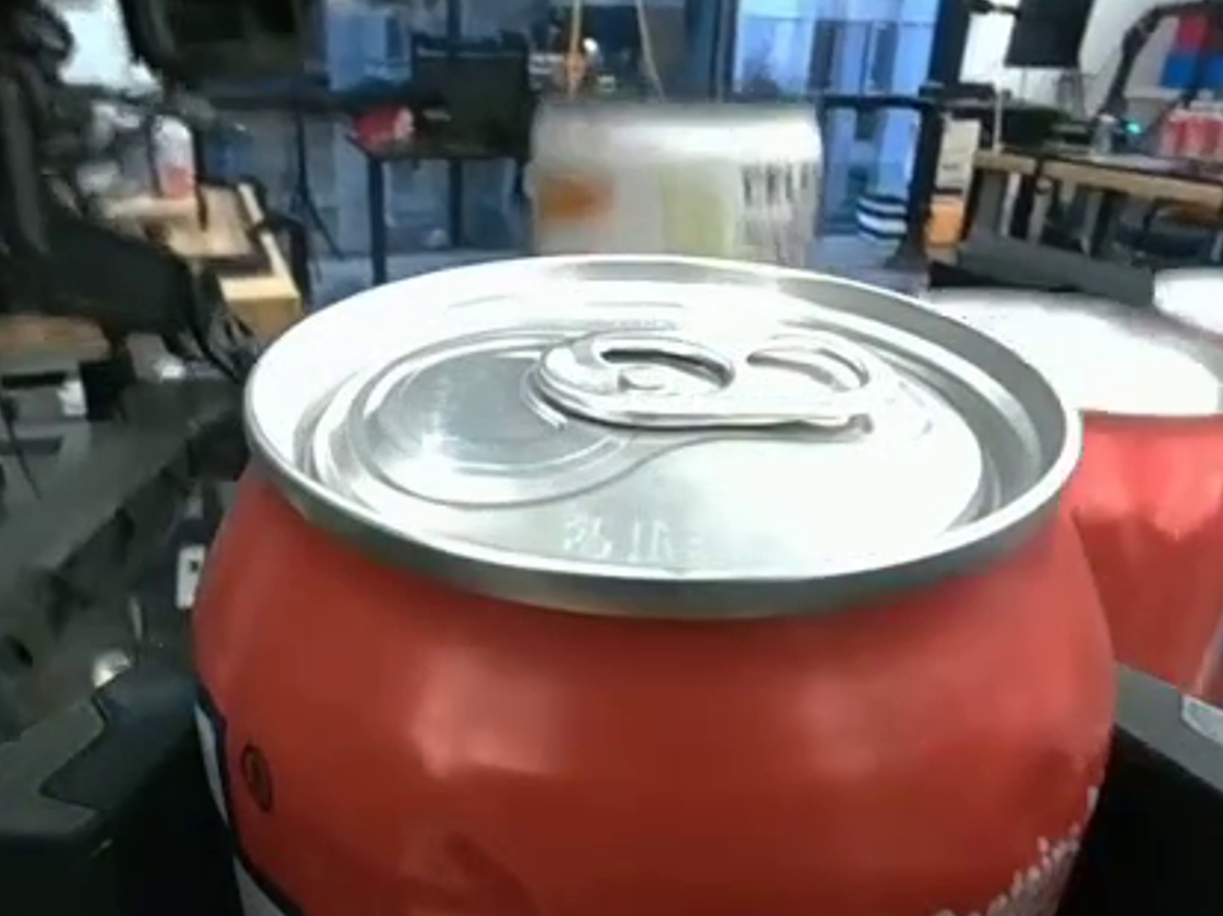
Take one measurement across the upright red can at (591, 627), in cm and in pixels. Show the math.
Physical size ≈ 6.8 cm
Endpoints: (196, 627), (1106, 627)
Size in pixels = 1106 − 196 = 910 px
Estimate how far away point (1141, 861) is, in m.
0.067
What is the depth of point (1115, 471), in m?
0.133
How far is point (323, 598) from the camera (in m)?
0.064
